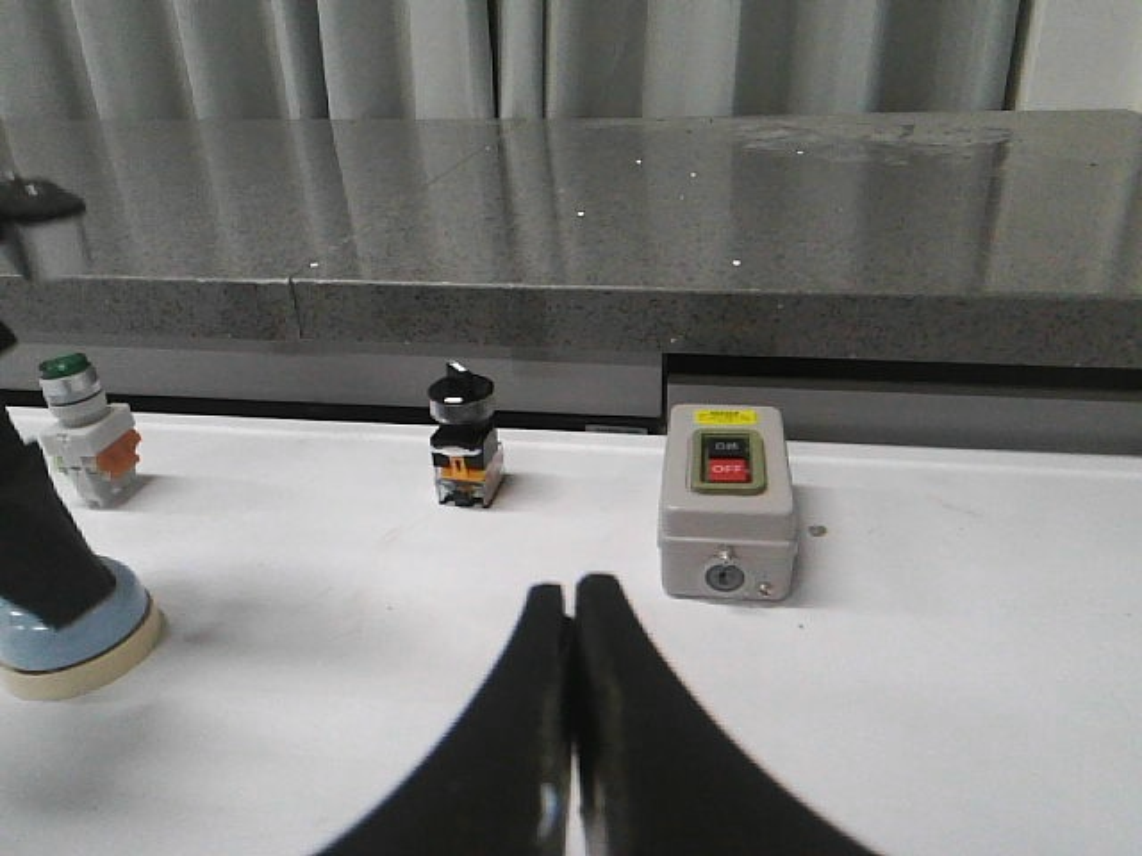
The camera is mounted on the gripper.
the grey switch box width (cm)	5.6
